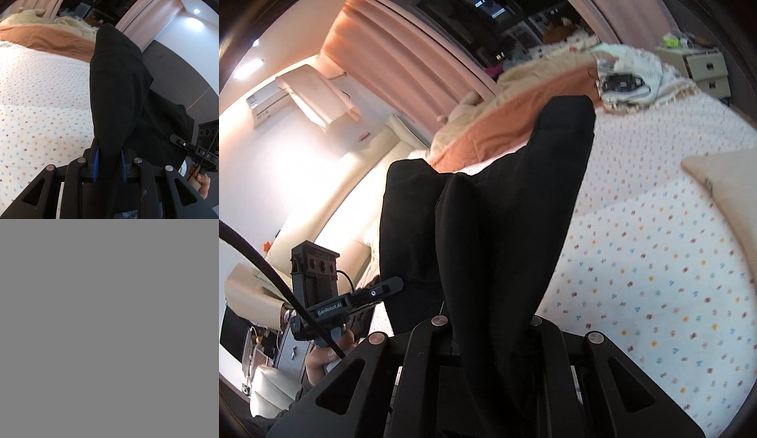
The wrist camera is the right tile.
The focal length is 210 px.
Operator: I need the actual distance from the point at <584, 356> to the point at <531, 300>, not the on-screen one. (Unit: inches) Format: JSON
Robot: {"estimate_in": 1.2}
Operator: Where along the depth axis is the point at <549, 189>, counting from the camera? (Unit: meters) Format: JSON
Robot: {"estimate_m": 0.072}
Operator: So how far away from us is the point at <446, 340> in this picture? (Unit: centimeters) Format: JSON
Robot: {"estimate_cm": 7.6}
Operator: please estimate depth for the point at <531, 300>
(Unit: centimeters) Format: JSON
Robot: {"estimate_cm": 7.2}
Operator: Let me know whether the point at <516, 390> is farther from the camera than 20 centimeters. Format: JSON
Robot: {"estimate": false}
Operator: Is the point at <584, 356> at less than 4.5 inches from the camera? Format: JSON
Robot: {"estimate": true}
